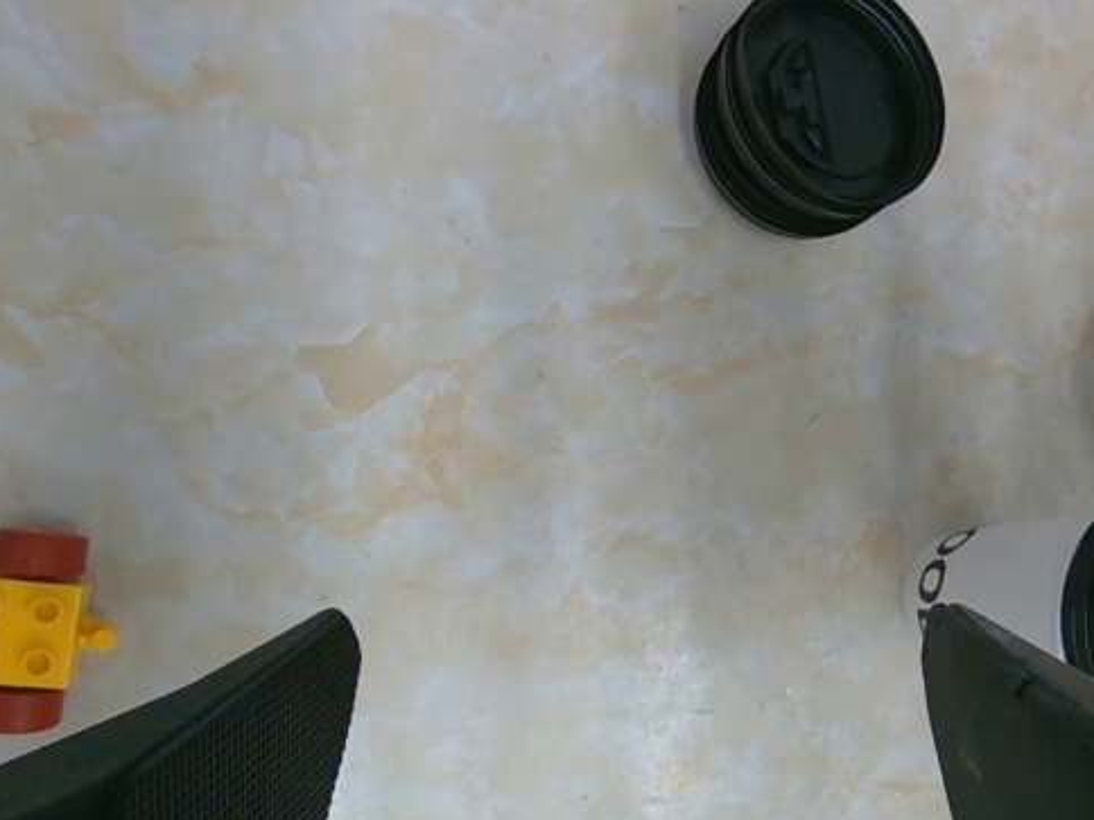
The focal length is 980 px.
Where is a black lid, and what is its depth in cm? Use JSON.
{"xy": [819, 91], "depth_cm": 37.2}
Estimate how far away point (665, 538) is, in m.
0.40
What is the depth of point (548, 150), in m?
0.38
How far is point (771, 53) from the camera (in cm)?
36.5
